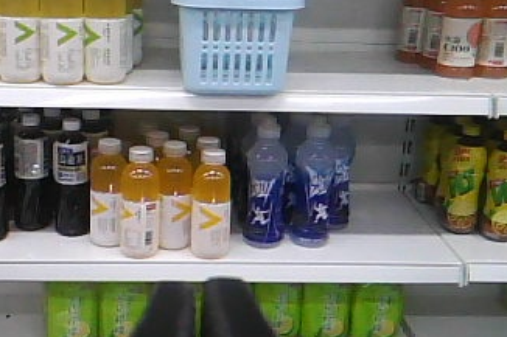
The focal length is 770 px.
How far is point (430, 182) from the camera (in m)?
1.538
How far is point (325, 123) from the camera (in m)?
1.315
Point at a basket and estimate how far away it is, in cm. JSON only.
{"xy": [237, 50], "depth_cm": 113.4}
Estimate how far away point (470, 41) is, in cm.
130.7
